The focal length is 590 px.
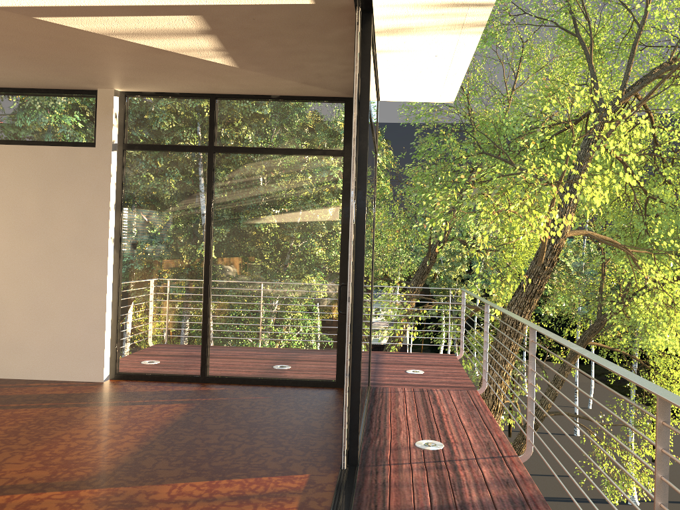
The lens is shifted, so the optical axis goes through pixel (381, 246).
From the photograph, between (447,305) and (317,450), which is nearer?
(317,450)

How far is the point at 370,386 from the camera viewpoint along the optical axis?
16.5 ft

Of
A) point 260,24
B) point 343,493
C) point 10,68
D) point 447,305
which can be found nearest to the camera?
point 343,493

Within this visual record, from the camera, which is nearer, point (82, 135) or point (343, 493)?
point (343, 493)

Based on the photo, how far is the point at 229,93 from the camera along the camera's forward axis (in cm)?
504

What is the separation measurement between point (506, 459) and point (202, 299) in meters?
2.94

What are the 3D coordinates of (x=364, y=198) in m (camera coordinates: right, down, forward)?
(-0.09, -0.26, 3.20)

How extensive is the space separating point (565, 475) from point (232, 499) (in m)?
32.2

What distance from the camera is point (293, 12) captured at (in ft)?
10.3

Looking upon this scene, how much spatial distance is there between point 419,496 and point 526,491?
544 millimetres

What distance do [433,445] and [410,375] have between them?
19.5 meters

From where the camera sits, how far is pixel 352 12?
128 inches

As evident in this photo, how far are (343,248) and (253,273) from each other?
805mm

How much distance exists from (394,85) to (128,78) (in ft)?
6.73

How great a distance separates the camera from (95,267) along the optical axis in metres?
4.95

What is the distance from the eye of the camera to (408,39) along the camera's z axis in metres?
3.79

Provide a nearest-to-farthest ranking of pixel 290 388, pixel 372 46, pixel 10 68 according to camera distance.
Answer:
pixel 372 46 → pixel 10 68 → pixel 290 388

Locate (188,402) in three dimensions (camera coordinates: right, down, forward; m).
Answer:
(-1.44, 1.17, 4.38)

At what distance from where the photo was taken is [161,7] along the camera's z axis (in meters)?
2.90

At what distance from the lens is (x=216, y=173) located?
16.6 ft

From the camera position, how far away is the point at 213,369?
503 cm

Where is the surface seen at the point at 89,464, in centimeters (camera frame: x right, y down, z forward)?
(-154, 115, 310)

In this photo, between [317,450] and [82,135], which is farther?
[82,135]
